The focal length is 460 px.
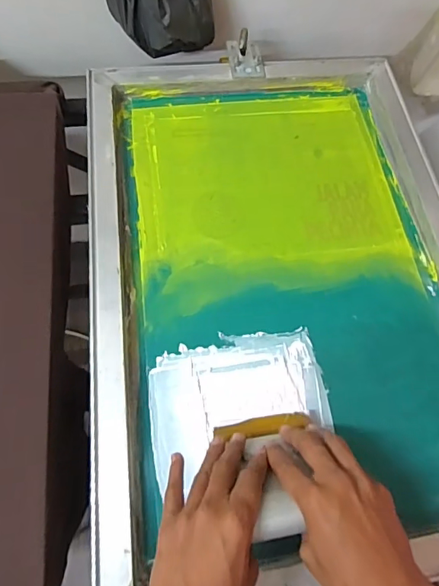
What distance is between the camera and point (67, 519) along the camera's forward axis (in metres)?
0.50

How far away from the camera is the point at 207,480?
1.307ft

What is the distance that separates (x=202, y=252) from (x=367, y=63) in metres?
0.42

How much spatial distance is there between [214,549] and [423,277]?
0.41m

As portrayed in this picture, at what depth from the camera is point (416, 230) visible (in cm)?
59.8

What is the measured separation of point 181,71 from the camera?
0.67 meters

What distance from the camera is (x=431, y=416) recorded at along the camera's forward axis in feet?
1.73

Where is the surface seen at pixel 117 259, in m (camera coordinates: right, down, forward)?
(-0.118, -0.041, 0.534)

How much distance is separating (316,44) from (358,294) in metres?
0.49

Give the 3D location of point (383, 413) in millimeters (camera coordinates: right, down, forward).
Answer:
(185, 133, 527)

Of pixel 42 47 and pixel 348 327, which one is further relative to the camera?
pixel 42 47

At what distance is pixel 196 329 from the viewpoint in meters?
0.54

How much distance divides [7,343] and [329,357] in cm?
38.8

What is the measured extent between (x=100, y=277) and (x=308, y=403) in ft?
0.89

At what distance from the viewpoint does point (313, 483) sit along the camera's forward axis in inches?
14.58

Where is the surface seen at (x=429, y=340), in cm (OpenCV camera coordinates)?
(25.3, 5.5, 55.3)

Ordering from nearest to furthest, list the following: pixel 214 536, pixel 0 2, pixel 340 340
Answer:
pixel 214 536 < pixel 340 340 < pixel 0 2

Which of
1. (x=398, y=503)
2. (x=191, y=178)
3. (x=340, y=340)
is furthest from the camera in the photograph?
(x=191, y=178)

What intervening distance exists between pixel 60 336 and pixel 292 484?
338 millimetres

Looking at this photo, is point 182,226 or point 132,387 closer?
point 132,387

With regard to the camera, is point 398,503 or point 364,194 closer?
point 398,503

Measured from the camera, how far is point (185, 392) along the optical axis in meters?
0.52

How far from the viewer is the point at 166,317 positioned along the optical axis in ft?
1.78
